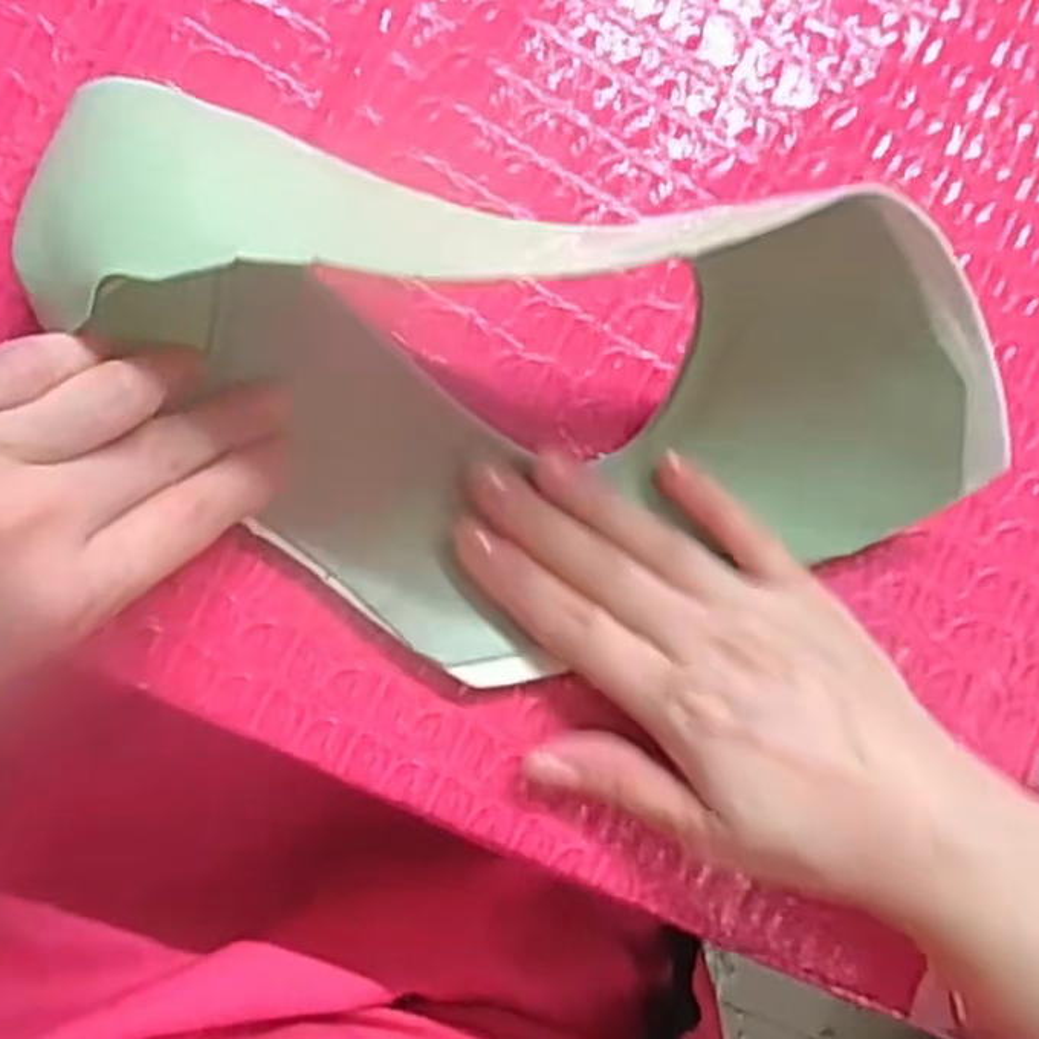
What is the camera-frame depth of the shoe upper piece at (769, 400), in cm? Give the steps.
Edges: (15, 275), (1008, 425)
Actual span parallel to the image plane ~ 25.4 cm
Span in pixels = sqrt((1008 - 15)**2 + (425 - 275)**2) = 1004 px
Focal length ~ 1060 px
Depth = focal length * actual span / span in pixels = 1060 * 25.4 / 1004 = 26.8 cm
